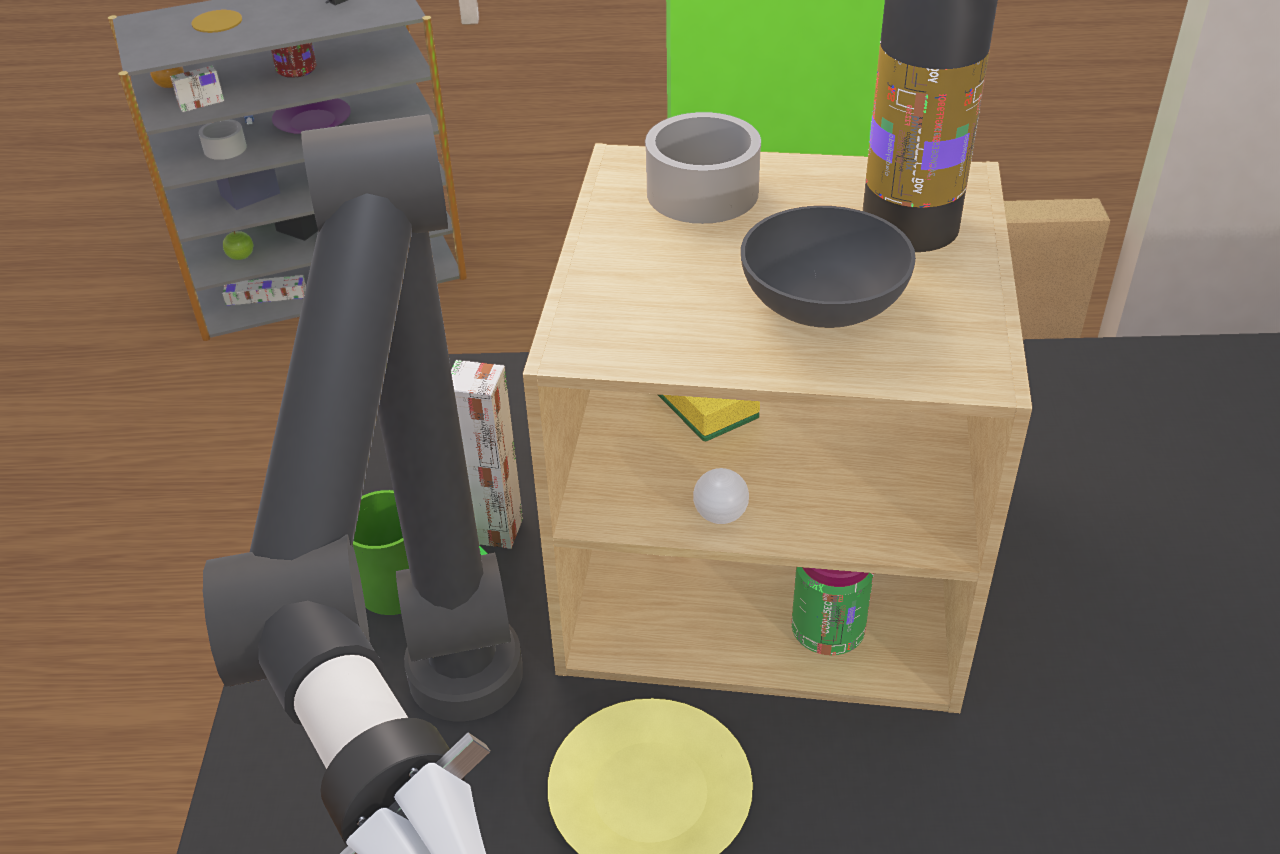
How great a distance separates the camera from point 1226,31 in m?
1.890

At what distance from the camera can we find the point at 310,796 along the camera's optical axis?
1.026 meters

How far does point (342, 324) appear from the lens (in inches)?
30.55

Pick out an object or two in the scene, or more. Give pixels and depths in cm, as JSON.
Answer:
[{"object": "plate", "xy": [650, 781], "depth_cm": 102.4}, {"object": "bowl", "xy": [827, 264], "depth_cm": 96.3}]

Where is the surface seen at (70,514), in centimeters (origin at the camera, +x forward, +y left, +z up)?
(259.4, 114.2, -17.6)

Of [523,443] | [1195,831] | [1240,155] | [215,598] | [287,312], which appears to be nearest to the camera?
[215,598]

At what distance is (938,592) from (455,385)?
46.5cm

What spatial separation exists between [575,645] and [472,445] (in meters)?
0.196

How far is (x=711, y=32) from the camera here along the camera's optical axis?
205.0 cm

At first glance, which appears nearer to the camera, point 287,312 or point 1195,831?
point 1195,831

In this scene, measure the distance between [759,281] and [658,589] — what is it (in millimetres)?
377

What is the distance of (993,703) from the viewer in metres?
1.077

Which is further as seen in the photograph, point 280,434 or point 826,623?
point 826,623

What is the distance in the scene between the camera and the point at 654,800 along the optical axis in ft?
3.319

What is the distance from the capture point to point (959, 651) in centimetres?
103.2

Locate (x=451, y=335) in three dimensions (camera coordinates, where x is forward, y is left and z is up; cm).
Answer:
(300.2, 43.8, 21.2)

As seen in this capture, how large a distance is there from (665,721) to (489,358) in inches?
20.76

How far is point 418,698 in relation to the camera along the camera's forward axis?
1074 millimetres
